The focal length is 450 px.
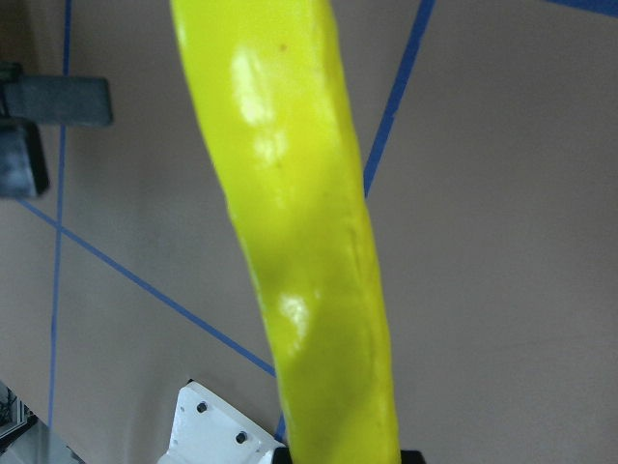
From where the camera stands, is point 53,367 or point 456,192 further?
point 53,367

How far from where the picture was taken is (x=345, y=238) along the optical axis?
0.381 feet

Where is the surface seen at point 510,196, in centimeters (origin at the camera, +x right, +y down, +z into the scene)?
(14.4, -2.4, 31.8)

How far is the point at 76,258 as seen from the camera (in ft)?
1.991

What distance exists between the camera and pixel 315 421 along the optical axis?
129 mm

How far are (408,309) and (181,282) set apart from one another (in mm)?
269

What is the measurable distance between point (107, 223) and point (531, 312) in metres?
0.478

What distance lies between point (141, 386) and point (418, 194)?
46.6 centimetres

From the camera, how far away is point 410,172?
0.350 metres

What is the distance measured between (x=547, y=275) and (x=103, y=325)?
0.548 metres

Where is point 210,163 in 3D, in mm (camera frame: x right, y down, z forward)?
(-99, -67, 449)

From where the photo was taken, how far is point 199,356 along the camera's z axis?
0.528 meters

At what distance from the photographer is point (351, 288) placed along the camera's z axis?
11.8cm

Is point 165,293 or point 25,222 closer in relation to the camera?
point 165,293

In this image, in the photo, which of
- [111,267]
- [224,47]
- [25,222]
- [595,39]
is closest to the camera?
[224,47]

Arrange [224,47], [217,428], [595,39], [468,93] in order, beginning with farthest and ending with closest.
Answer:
[217,428] → [468,93] → [595,39] → [224,47]

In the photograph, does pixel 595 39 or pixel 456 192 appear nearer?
pixel 595 39

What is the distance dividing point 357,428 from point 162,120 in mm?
415

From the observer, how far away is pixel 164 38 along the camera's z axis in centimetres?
43.9

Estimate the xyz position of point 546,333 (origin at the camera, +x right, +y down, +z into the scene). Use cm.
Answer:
(17.5, 7.6, 32.8)

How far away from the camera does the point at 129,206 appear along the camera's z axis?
1.727 feet

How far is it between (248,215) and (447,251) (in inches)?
10.34

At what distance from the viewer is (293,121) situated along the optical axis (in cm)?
11.0
